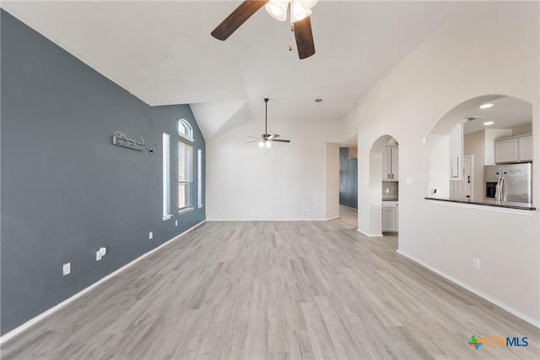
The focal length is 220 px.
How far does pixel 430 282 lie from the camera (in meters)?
2.78

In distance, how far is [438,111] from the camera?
3021 millimetres

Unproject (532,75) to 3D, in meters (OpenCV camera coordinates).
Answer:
(2.38, -0.94, 1.95)

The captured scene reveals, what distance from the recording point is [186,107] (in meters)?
5.53

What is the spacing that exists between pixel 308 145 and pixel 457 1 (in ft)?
16.8

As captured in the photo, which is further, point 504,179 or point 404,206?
point 504,179

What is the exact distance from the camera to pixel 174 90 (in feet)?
12.3

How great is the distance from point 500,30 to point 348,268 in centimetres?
328

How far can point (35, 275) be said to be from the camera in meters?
2.02

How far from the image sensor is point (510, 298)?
2.15 m

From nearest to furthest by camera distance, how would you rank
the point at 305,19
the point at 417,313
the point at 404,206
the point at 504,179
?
the point at 305,19, the point at 417,313, the point at 404,206, the point at 504,179

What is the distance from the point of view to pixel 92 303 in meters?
2.34

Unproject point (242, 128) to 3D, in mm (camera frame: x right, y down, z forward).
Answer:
(-927, -1726, 7289)

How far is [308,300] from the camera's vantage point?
2387 millimetres

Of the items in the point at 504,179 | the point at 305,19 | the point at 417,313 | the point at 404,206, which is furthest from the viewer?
the point at 504,179

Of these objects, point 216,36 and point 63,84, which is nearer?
point 216,36

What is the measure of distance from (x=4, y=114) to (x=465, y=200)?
487 cm

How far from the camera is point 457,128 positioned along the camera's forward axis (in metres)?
3.60

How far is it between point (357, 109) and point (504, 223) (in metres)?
4.29

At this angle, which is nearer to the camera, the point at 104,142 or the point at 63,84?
the point at 63,84

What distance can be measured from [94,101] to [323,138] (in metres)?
6.22

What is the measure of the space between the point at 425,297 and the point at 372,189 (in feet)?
9.68

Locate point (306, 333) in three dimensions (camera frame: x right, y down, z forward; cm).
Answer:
(32, 132, 186)
